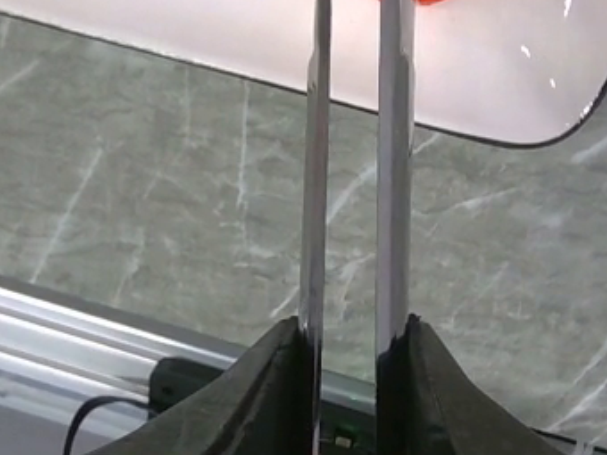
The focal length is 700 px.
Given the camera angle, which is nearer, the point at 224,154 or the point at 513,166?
the point at 513,166

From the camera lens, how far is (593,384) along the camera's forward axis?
29.9cm

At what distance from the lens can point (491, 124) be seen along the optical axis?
0.215m

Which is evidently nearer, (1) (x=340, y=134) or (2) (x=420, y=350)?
(2) (x=420, y=350)

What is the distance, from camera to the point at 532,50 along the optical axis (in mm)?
205

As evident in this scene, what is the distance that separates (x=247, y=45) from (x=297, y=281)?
11.6cm

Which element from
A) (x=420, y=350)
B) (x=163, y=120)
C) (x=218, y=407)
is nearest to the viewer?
(x=218, y=407)

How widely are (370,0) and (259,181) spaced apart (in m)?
0.093

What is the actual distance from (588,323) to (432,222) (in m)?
0.080

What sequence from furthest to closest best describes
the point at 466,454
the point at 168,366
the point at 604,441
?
the point at 168,366 > the point at 604,441 > the point at 466,454

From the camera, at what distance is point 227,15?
0.742 feet

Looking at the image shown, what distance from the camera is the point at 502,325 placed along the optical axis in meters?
0.293

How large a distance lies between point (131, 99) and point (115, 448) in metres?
0.212

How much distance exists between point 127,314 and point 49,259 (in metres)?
0.044

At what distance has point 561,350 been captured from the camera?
11.54 inches

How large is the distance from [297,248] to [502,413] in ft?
0.688

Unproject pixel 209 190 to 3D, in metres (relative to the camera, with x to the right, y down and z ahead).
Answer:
(-0.037, -0.015, 0.292)

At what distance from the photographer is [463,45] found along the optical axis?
0.213m

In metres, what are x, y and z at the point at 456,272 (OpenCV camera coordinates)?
(0.063, 0.018, 0.284)

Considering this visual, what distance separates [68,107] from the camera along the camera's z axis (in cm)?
28.8

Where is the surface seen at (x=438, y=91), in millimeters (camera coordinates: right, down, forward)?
(42, -42, 217)

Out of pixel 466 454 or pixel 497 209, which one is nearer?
pixel 466 454

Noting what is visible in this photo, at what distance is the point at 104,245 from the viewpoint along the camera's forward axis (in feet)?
1.062
